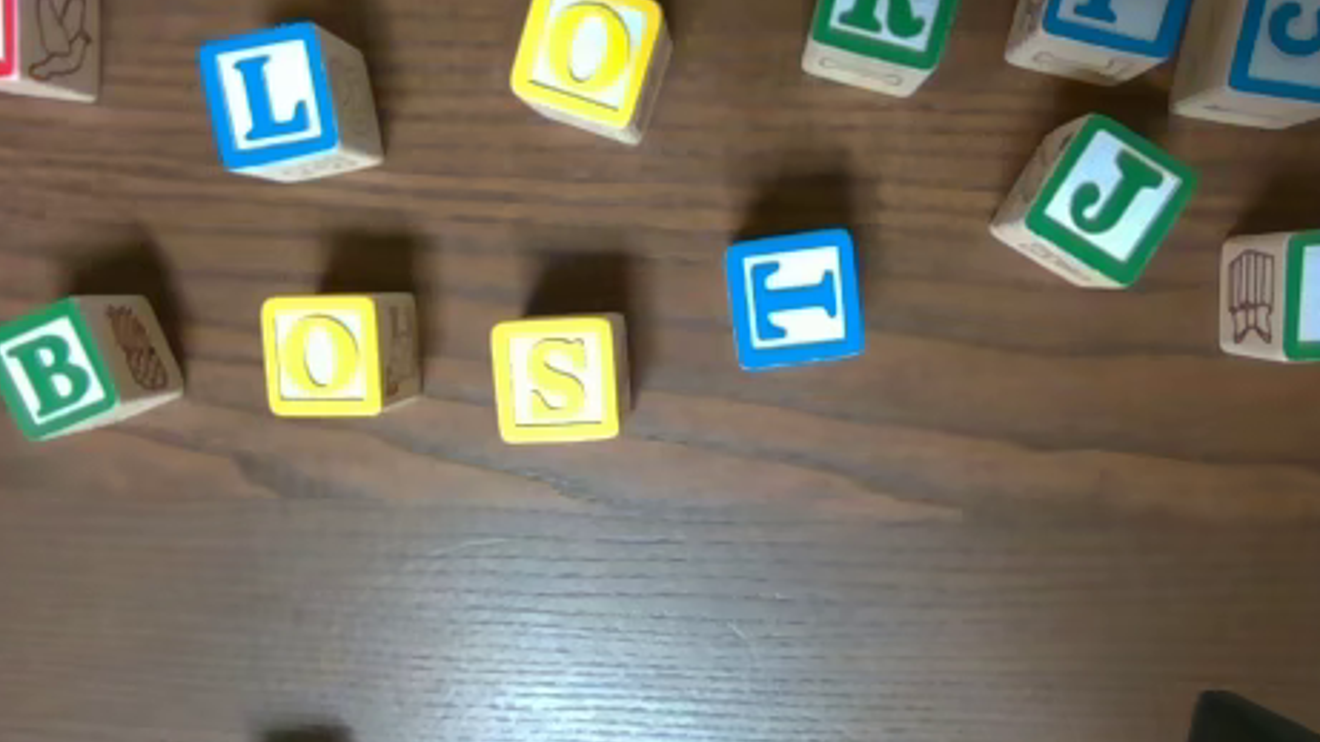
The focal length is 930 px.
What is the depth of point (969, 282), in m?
0.248
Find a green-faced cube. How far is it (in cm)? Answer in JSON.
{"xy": [1092, 210], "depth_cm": 21.4}
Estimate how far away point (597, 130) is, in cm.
23.3
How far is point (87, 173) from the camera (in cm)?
25.8
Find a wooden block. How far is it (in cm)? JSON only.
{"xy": [87, 373], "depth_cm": 23.8}
